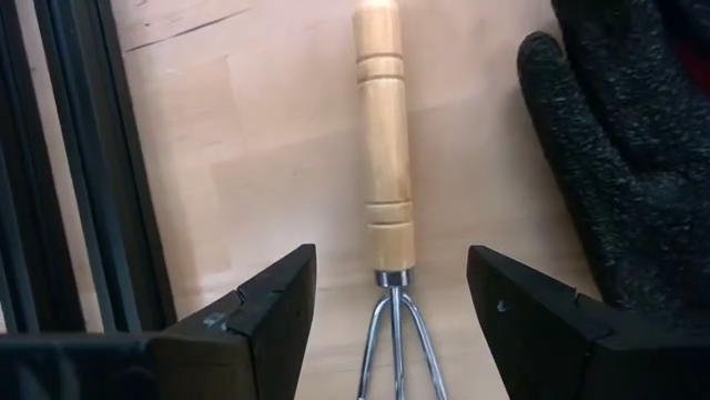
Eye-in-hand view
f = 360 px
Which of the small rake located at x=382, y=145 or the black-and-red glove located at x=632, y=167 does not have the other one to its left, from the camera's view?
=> the small rake
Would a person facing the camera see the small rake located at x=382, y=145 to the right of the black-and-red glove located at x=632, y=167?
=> yes
